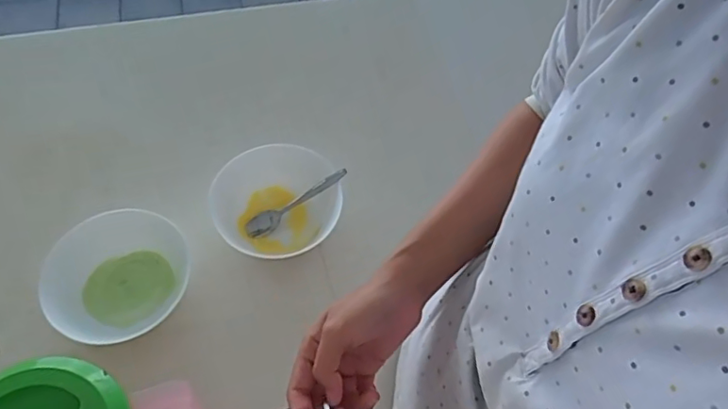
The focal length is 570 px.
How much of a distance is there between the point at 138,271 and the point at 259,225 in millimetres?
139

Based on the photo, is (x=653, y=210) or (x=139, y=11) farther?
(x=139, y=11)

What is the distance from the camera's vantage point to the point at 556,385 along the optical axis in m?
0.285

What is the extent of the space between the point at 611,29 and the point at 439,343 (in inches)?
9.78

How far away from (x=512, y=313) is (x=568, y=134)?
4.18 inches

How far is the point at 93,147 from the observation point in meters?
0.693

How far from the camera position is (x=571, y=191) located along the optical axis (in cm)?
27.6

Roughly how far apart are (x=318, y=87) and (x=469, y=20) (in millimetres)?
254

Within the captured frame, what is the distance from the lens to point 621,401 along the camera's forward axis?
0.789 ft

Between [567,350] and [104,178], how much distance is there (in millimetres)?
595

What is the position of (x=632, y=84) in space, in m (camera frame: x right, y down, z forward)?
(0.119, -0.053, 0.250)

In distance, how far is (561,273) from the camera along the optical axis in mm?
278

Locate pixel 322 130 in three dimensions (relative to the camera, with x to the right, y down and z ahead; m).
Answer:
(-0.057, -0.102, 0.780)

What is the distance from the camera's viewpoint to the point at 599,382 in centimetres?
25.3

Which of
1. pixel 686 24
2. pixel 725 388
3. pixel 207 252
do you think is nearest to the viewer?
pixel 725 388

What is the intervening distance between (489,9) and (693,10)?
65.0cm

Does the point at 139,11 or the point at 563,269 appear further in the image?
the point at 139,11

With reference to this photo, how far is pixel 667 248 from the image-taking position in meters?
0.233

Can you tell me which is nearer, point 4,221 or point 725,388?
point 725,388

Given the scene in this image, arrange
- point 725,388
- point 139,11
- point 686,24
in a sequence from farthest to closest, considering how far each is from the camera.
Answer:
point 139,11 > point 686,24 > point 725,388

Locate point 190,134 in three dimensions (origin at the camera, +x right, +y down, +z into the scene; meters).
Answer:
(-0.220, -0.089, 0.720)

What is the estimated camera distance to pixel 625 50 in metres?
0.251

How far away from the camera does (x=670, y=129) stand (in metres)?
0.235
